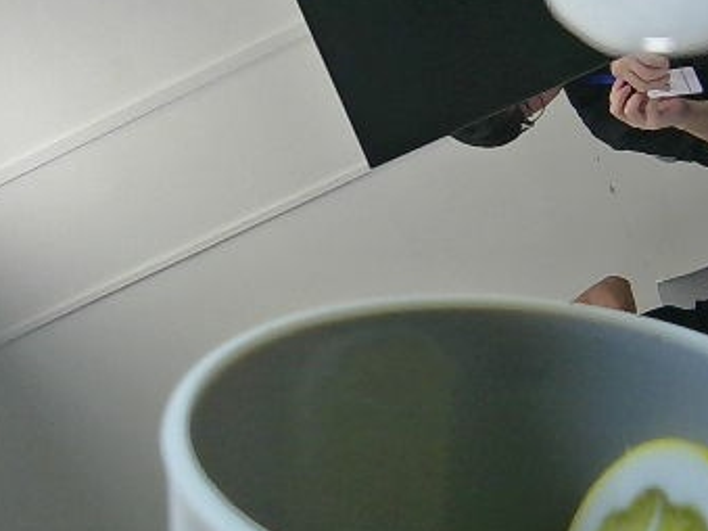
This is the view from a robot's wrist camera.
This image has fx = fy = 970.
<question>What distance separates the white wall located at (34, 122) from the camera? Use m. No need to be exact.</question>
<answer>2.8 m</answer>
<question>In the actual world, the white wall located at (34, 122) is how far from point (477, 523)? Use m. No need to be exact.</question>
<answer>2.8 m</answer>
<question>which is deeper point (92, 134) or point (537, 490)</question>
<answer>Point (92, 134)</answer>
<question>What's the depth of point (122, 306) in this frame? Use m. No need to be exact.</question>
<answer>2.9 m</answer>
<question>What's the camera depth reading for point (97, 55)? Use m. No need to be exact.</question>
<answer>2.7 m</answer>
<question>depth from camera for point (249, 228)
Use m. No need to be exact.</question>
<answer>2.8 m</answer>
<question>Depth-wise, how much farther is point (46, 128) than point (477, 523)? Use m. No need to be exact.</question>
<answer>2.6 m</answer>
